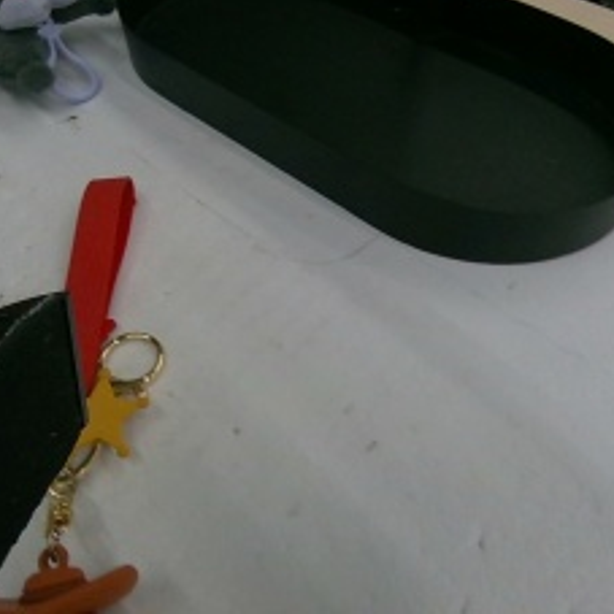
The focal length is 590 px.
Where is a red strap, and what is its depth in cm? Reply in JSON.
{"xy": [109, 196], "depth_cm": 24.3}
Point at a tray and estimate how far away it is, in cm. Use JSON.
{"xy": [447, 106], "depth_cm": 29.7}
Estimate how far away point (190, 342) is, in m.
0.21
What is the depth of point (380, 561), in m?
0.17
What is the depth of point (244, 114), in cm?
26.5
